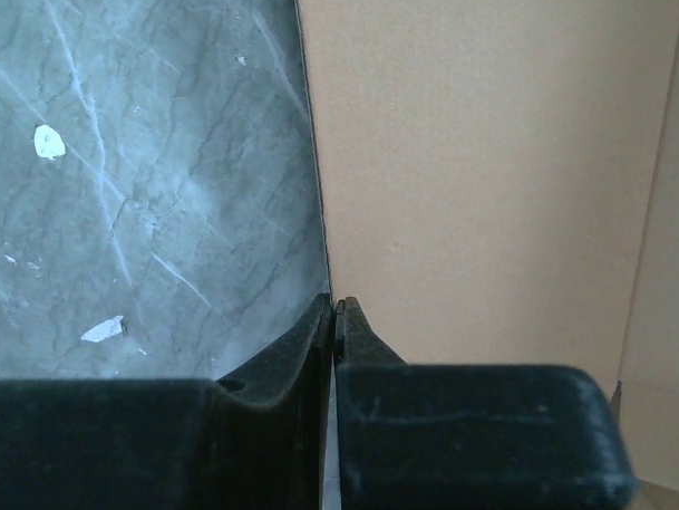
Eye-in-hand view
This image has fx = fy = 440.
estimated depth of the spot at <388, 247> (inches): 7.9
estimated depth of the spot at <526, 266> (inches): 9.2
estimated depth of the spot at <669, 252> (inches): 9.6
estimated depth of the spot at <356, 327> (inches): 4.3
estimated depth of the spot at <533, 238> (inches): 9.0
